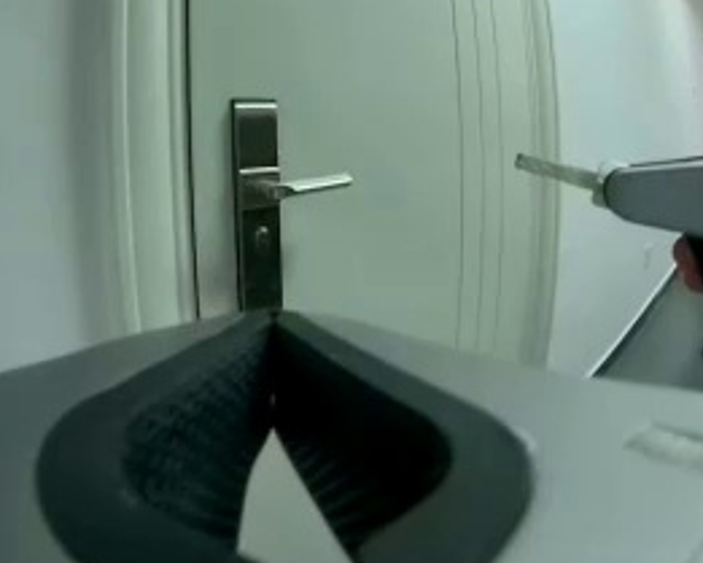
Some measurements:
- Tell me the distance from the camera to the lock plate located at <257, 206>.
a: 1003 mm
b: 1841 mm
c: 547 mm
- c: 547 mm
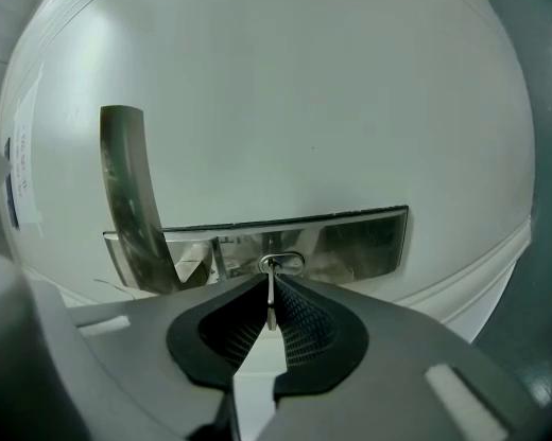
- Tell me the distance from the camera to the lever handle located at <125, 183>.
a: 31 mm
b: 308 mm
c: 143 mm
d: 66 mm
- d: 66 mm
